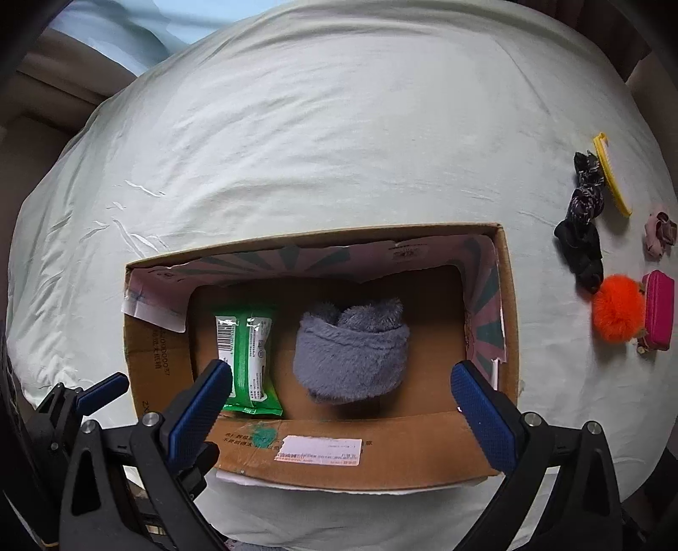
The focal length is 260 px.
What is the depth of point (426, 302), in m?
0.23
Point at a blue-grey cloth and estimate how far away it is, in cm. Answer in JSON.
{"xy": [351, 354], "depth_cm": 17.2}
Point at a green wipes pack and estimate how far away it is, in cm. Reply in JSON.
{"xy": [243, 329], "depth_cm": 22.6}
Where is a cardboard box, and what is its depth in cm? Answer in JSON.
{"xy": [418, 442], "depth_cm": 17.1}
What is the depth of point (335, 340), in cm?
17.6
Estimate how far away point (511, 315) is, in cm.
12.7
